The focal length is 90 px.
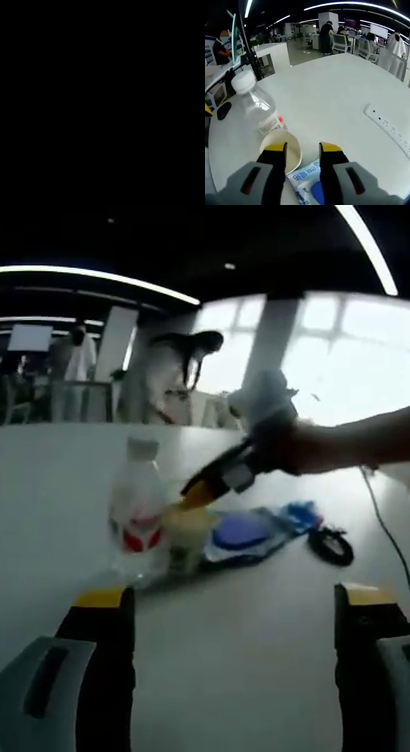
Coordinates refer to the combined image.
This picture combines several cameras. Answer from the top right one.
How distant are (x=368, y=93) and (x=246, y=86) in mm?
396

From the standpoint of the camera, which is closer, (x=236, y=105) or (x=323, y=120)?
(x=323, y=120)

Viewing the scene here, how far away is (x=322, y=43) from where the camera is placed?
2787 millimetres

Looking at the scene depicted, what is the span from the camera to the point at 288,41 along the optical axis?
4.274 m

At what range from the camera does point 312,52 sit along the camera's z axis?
3.180 m

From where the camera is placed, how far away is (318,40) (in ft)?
10.135

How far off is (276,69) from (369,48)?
7.565ft

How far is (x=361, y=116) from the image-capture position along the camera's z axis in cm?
23.8

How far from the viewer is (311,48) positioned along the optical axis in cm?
371.8

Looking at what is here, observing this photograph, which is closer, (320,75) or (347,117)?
(347,117)

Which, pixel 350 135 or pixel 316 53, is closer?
pixel 350 135

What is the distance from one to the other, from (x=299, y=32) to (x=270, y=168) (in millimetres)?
5844

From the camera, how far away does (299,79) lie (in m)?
0.394

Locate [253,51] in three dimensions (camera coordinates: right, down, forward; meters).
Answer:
(-0.319, -0.309, 0.397)

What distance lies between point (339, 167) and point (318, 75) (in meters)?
0.400

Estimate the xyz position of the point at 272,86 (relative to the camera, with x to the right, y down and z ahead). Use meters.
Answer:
(-0.158, -0.075, 0.376)

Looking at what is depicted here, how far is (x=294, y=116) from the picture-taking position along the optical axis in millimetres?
256
